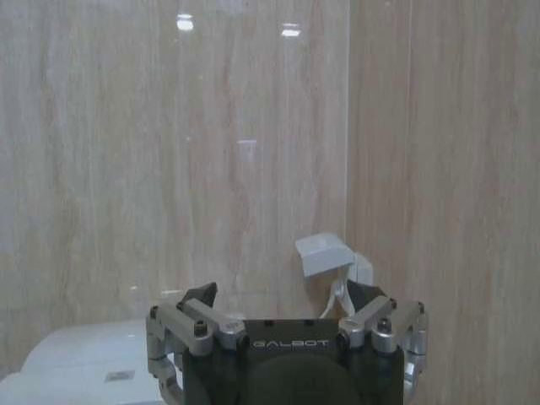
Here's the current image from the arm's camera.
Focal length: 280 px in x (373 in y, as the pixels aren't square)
The photo places the spot at 56,69 at a depth of 61.5 centimeters.
Looking through the camera, the spot at 158,252 is about 67.4 centimeters away.
The photo places the spot at 309,126 at a depth of 69.6 centimeters.
The spot at 188,224 has a depth from the camera of 67.8 centimeters.
The range from the camera to the spot at 111,303 is 66.6 centimeters.
